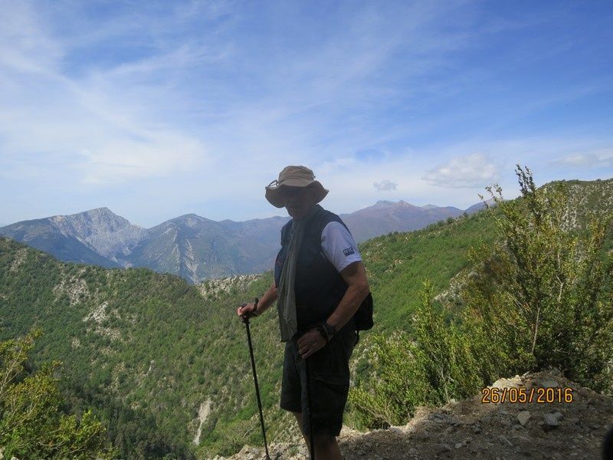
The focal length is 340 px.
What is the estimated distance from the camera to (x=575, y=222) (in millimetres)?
39469

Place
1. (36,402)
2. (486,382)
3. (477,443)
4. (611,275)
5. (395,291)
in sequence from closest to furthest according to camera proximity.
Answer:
(477,443) < (611,275) < (486,382) < (36,402) < (395,291)

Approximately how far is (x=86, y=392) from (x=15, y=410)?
78.0 m

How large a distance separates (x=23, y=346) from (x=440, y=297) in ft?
118

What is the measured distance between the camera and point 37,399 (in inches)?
438

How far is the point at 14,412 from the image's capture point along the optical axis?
1023cm

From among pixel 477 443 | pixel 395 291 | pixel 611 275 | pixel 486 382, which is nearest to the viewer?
pixel 477 443

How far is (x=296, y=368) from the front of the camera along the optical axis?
3.11 m

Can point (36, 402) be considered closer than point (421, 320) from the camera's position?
No

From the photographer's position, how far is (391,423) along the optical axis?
741cm

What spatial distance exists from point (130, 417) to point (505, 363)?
89.1m

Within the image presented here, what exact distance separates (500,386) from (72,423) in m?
14.1

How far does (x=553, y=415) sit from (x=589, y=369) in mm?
2575

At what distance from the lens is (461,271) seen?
38.3 meters

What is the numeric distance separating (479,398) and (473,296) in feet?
9.05

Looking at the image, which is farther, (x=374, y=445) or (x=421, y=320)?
(x=421, y=320)

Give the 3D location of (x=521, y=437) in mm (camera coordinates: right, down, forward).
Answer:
(2959, 2854, 4738)

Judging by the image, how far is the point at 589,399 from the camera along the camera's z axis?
5.46 m

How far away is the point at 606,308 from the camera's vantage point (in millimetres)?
6637

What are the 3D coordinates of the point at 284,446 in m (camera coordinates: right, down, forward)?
(-0.34, 3.36, 5.34)

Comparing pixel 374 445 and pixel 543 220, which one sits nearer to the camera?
pixel 374 445

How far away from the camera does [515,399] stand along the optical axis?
5801mm

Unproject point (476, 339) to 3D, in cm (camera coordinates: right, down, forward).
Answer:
(408, 261, 823)
